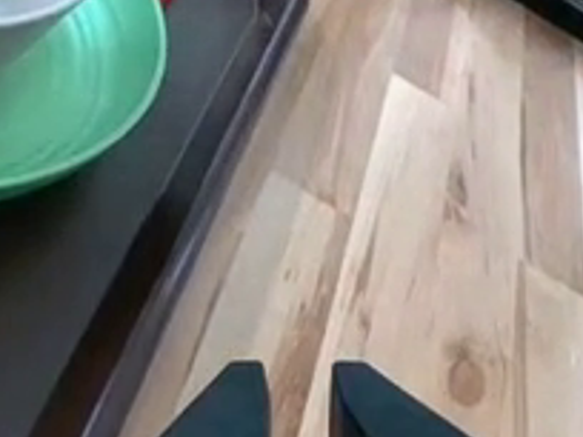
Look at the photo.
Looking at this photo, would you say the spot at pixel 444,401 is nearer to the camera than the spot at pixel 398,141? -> yes
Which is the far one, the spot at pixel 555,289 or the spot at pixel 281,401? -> the spot at pixel 555,289
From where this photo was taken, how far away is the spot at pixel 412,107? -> around 0.524 m
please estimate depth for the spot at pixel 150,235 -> around 0.343 m
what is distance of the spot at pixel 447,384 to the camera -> around 0.382 m
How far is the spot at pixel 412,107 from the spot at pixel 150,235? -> around 0.228 m
